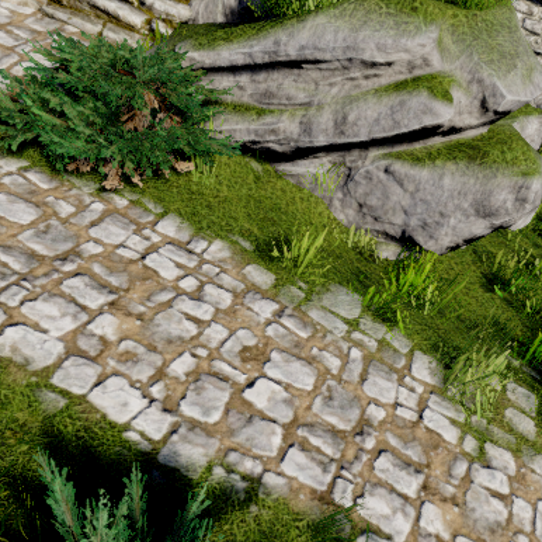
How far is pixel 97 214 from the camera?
4.43 metres

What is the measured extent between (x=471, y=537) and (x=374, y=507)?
745 millimetres

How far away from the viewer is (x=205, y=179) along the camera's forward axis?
17.1ft

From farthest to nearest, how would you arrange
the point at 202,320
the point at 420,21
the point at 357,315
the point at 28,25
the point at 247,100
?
the point at 28,25 → the point at 247,100 → the point at 420,21 → the point at 357,315 → the point at 202,320

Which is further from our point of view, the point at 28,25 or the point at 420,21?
the point at 28,25

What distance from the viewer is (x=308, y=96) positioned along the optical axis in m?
5.06

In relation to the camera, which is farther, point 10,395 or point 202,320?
point 202,320

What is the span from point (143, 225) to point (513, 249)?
541 cm

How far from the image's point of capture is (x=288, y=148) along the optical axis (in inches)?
208

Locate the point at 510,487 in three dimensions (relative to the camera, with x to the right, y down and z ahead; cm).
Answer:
(191, 173, 324)

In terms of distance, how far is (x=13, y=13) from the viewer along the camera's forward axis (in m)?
6.53

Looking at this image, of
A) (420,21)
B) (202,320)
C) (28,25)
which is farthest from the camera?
(28,25)

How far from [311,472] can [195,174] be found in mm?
3486

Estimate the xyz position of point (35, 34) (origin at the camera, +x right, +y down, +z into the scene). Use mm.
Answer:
(-2895, -2919, 6313)

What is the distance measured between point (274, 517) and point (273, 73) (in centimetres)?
443

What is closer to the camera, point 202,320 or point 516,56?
point 202,320

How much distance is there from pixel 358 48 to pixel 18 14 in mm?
4607

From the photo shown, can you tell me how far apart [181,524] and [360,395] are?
184 centimetres

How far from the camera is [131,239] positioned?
169 inches

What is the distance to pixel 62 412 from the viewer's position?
2.93 metres

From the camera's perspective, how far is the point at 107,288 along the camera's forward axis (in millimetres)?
3792

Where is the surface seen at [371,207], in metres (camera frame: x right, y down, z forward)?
(1.27, -0.77, 5.58)

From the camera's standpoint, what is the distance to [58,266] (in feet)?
12.6
